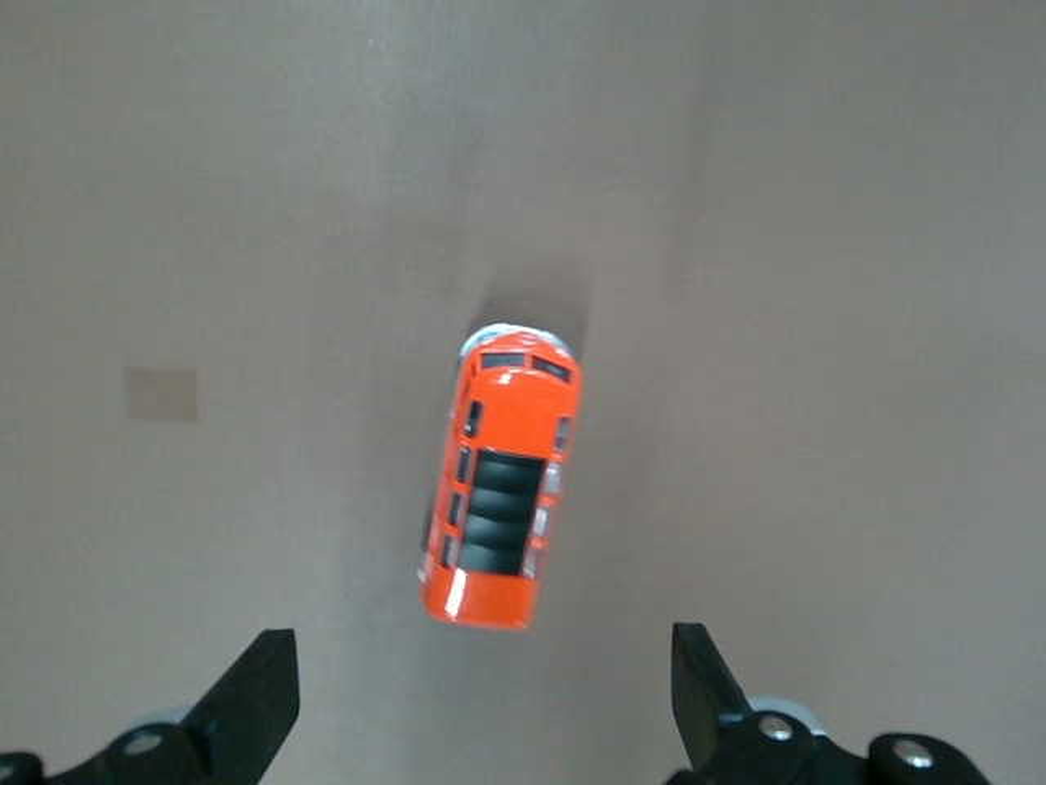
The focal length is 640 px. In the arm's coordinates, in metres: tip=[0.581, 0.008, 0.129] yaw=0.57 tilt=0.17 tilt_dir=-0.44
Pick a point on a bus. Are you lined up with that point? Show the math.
Bus: at (502, 506)
Going straight down, the gripper lands at: (480, 507)
Offset right in the picture ≈ 0.009 m
Offset up in the picture ≈ 0.000 m
Picture right, in the arm's axes = (cos(yaw), sin(yaw)) = (cos(0.57), sin(0.57)) = (0.842, 0.540)
Picture up, in the arm's axes = (-sin(yaw), cos(yaw)) = (-0.540, 0.842)
Move = offset right × picture right + offset up × picture up = 0.009 × (0.842, 0.540) + 0.000 × (-0.540, 0.842) = (0.008, 0.005) m
Goal = tip + move = (0.581, 0.008) + (0.008, 0.005) = (0.589, 0.013) m
Distance to move = √(0.008² + 0.005²) = 0.009 m
Lined up (within 0.02 m)? 0.009 < 0.02, so yes
